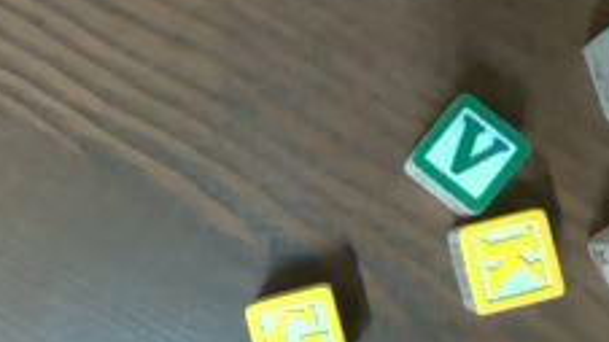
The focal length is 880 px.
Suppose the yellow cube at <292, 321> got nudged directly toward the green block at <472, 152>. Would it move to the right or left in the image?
right
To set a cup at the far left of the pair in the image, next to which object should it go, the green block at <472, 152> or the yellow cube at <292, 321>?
the yellow cube
